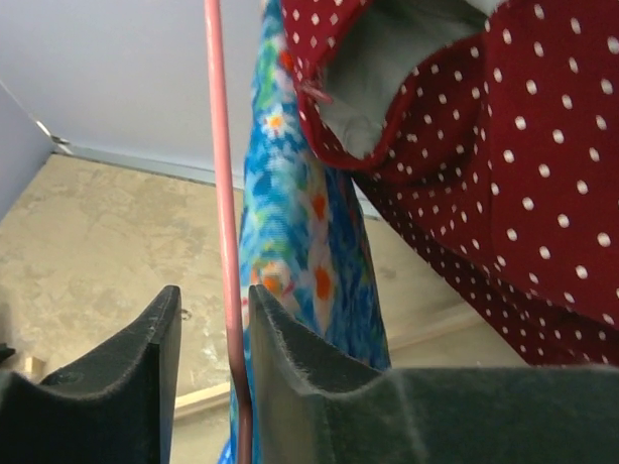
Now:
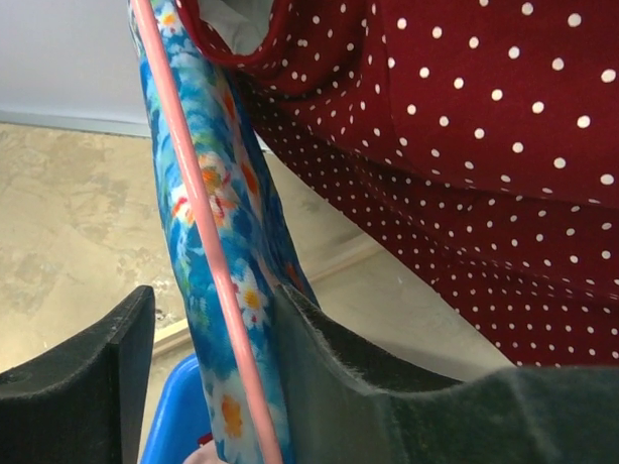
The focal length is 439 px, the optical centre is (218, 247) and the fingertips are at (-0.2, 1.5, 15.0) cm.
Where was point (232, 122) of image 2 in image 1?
[317, 224]
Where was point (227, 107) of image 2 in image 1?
[315, 209]
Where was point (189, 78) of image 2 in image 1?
[279, 182]
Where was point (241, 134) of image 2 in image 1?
[328, 231]
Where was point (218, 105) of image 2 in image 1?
[302, 210]
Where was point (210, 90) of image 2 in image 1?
[297, 195]
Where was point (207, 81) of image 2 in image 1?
[296, 186]
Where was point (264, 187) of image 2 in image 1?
[349, 281]
